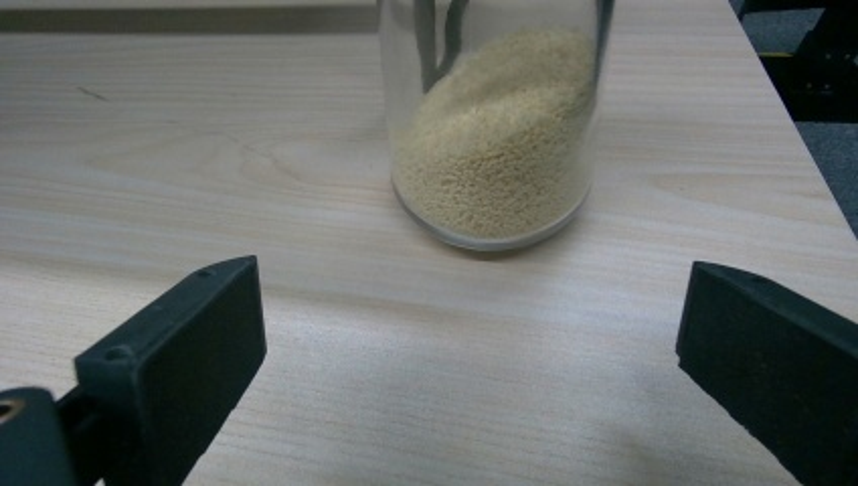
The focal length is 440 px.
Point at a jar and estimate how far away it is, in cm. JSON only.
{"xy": [492, 61], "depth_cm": 15.9}
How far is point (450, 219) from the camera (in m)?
0.202
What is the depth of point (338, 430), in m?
0.167
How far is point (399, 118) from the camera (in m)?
0.191
